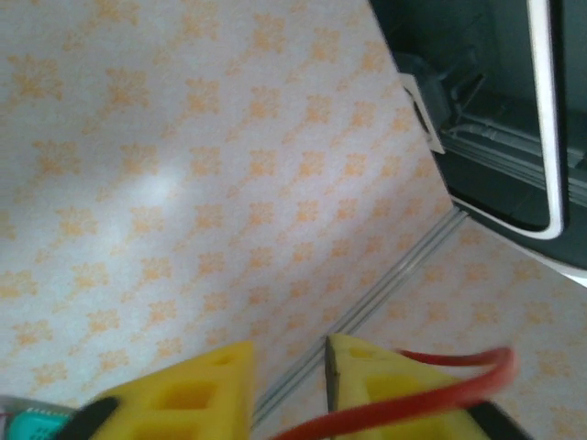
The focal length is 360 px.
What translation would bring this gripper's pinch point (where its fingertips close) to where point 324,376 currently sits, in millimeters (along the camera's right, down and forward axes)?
(84, 342, 776)

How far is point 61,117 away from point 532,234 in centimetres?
346.6

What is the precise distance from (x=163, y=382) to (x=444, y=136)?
12.255ft

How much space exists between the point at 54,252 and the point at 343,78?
501 mm

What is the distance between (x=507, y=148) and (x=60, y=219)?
3.34m

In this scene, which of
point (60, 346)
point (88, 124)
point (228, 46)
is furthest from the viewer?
point (60, 346)

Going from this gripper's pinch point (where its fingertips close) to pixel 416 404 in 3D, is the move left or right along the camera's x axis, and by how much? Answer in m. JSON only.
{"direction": "right", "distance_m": 0.020}

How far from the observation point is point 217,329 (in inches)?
28.29

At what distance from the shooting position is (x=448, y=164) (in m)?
3.71

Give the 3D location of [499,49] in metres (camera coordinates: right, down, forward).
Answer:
(1.721, -1.407, 2.922)

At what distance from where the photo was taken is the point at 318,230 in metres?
0.72

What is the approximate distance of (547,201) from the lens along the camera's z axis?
311.5 centimetres

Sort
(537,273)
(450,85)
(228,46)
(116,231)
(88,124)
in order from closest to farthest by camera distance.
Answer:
(88,124)
(228,46)
(116,231)
(537,273)
(450,85)

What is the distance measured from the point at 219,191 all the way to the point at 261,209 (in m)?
0.09

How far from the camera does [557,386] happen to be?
2.064 ft

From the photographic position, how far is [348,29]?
1.770 ft

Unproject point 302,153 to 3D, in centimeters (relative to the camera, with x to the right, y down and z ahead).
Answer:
(2.2, -11.4, 61.1)

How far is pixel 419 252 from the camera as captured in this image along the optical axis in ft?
2.89

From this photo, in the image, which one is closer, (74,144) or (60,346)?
(74,144)

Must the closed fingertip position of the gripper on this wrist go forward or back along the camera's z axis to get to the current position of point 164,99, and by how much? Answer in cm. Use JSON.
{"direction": "forward", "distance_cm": 37.6}

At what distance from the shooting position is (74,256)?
513mm

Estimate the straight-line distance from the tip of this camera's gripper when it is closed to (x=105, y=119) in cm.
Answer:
45.3

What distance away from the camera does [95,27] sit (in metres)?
0.40

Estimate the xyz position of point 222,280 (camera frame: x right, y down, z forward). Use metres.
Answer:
(-0.122, 0.109, 0.663)

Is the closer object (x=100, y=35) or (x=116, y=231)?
(x=100, y=35)

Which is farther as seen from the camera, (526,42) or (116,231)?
(526,42)

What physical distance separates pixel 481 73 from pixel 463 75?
0.21m
